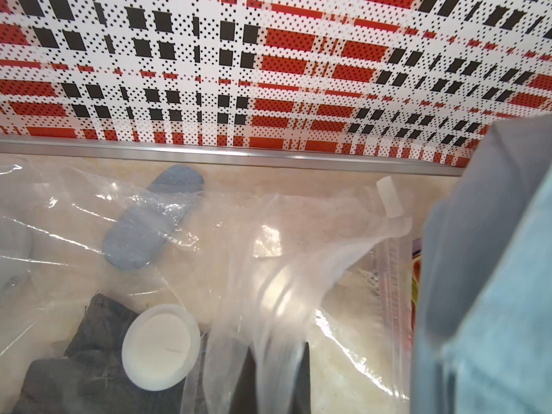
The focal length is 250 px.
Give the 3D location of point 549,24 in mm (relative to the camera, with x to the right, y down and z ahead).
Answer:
(395, -248, 390)

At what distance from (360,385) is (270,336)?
0.827ft

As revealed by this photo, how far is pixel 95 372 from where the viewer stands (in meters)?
0.24

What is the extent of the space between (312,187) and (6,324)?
16.71 inches

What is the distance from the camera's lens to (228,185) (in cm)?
40.9

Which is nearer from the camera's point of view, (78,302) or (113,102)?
(78,302)

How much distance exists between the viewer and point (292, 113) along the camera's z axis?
0.46m

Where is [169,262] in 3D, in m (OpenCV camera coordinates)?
(-0.138, 0.067, 0.315)

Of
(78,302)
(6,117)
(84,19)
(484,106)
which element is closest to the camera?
(78,302)

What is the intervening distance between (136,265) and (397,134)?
53.1 cm

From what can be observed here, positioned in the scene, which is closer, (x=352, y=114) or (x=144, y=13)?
(x=144, y=13)

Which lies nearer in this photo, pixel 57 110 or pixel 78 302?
pixel 78 302

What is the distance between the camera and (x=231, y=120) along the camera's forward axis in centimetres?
45.2

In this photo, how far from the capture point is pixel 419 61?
1.353 feet

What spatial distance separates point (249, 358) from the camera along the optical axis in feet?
0.27

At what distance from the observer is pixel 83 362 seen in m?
0.24

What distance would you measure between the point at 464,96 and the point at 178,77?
501 millimetres

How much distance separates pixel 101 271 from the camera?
290 mm

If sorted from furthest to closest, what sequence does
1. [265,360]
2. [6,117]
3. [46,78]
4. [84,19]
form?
[6,117] → [46,78] → [84,19] → [265,360]

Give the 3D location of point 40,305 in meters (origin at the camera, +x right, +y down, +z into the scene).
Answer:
(-0.259, 0.102, 0.258)

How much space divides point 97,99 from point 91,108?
0.075 ft

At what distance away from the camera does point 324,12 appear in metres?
0.33

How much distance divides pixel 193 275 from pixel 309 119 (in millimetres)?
332
